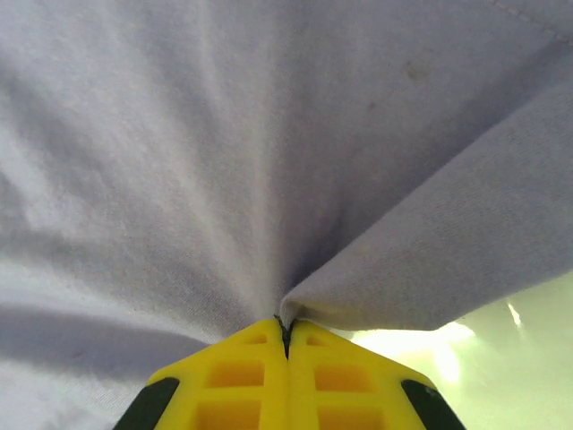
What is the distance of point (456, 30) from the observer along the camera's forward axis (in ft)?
0.284

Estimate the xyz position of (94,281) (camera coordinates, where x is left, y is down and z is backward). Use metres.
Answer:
(0.072, 0.025, -0.132)

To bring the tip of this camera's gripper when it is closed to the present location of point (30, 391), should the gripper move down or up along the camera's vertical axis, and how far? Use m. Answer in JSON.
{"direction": "down", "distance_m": 0.047}

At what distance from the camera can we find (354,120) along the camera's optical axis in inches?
3.85

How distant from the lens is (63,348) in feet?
0.487

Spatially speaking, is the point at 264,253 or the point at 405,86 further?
the point at 264,253

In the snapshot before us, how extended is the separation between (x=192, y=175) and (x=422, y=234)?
7.4 cm

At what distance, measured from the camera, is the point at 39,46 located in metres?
0.124

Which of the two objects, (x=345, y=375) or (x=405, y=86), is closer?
(x=345, y=375)

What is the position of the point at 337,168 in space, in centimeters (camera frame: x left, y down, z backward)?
(-1.5, -1.3, -10.2)

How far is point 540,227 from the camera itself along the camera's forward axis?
85 millimetres

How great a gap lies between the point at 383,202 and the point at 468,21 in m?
0.049

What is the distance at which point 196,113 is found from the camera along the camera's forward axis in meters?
0.113

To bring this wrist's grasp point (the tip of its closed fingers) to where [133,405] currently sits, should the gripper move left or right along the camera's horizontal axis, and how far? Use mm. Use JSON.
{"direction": "left", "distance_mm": 26}

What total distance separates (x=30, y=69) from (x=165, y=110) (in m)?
0.057

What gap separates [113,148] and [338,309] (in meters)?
0.095

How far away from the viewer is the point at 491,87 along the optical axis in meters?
0.087

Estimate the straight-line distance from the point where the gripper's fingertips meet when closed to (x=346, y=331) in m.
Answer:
0.019

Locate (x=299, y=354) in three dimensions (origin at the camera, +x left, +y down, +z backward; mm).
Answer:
(-3, 29, -73)

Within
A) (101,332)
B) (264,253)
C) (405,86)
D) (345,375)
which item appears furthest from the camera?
(101,332)

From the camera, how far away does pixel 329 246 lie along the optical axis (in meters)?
0.108

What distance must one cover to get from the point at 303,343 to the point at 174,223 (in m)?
0.068

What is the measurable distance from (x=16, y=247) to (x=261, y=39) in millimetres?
124

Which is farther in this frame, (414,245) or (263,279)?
(263,279)

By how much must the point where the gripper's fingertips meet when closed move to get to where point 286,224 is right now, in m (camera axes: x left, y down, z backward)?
(0.001, -0.031, -0.013)

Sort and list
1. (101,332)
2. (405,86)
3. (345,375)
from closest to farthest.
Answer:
1. (345,375)
2. (405,86)
3. (101,332)

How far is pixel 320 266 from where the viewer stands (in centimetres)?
10.9
